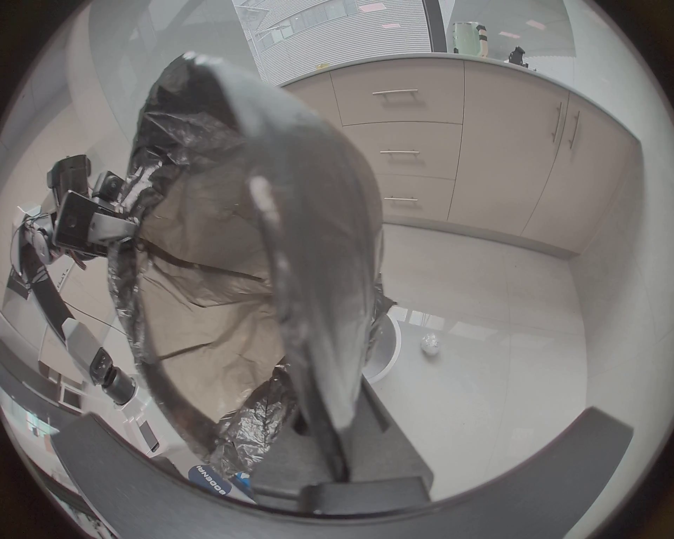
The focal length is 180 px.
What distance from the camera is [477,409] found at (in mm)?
417

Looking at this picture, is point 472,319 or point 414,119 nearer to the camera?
point 414,119

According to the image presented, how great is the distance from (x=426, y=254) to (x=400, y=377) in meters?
0.56

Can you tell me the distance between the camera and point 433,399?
48.4 centimetres

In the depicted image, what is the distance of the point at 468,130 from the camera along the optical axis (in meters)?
0.43

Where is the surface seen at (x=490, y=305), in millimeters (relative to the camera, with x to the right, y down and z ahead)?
(630, 145, 606)

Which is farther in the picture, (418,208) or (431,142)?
(418,208)

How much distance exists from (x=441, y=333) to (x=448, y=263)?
0.34m

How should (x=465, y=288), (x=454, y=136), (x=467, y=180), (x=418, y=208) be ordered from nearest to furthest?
(x=454, y=136) < (x=467, y=180) < (x=465, y=288) < (x=418, y=208)

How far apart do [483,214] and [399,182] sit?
404 mm

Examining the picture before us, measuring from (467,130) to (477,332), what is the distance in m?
0.73

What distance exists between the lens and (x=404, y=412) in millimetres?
484

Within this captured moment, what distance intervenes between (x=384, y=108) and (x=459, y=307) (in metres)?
0.81

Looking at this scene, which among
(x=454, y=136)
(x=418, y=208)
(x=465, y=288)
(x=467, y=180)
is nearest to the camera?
(x=454, y=136)

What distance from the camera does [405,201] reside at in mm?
795

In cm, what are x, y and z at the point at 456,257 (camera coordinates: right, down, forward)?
(57.1, -5.9, 77.6)

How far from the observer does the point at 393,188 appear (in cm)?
76.4

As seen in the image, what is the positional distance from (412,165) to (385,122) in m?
0.20

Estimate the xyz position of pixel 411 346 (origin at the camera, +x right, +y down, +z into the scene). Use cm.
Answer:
(27.1, 28.0, 61.3)

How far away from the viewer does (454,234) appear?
2.819 feet

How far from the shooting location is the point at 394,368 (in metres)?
0.58

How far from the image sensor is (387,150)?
632 mm

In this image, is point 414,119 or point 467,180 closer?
point 414,119
